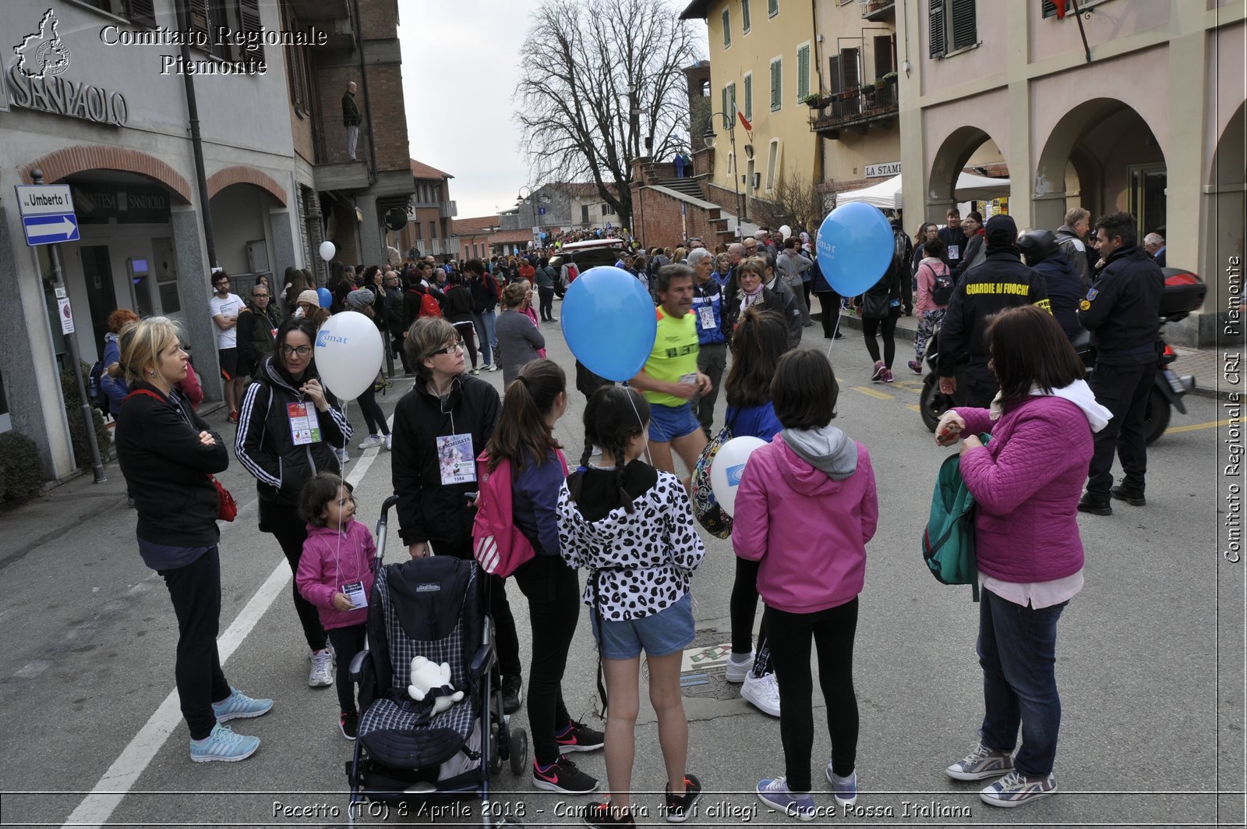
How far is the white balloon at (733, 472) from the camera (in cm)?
421.1
